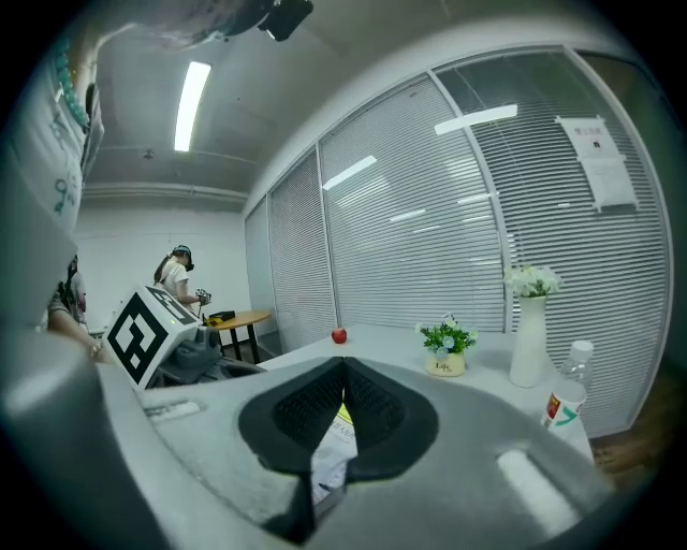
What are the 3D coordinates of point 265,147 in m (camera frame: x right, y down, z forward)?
(-1.346, -2.199, 2.142)

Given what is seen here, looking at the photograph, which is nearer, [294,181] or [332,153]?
[332,153]

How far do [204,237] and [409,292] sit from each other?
11.134 feet

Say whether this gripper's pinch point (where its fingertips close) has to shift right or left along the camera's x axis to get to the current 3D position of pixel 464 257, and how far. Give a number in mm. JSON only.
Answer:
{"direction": "right", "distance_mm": 596}

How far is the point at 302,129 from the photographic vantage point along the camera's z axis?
1.479 metres

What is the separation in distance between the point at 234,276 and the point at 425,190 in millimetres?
3182

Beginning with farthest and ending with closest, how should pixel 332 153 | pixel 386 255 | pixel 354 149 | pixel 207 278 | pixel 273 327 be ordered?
pixel 207 278, pixel 273 327, pixel 332 153, pixel 354 149, pixel 386 255

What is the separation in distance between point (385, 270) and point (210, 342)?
37.33 inches

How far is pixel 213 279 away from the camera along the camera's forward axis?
2.417 m

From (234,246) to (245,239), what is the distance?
26.0cm

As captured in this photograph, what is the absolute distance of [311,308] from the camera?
59.52 inches

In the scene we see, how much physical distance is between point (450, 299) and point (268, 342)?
256.7 cm

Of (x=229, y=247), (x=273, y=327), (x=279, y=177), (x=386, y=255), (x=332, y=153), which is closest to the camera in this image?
(x=386, y=255)

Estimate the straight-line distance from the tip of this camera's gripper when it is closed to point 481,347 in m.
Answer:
0.721

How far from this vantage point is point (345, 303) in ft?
4.059

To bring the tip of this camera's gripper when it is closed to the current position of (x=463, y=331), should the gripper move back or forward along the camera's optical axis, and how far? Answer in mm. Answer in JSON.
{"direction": "forward", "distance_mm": 275}

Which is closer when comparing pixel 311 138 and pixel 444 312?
pixel 444 312

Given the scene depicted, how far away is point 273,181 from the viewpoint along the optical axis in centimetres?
190.7

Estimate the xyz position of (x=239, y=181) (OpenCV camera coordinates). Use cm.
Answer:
(-213.3, -195.6, 265.2)

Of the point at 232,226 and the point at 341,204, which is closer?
the point at 341,204

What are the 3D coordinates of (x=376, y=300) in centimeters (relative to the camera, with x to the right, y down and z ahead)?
(20.5, 15.1, 105.0)

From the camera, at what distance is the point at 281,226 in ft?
5.977

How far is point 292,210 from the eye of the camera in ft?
5.427

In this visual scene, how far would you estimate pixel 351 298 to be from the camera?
1.188m

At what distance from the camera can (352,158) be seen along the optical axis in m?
1.084

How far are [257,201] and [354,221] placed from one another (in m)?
2.125

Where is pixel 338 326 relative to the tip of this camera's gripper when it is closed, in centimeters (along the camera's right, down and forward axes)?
(-4.6, 34.3, 117.6)
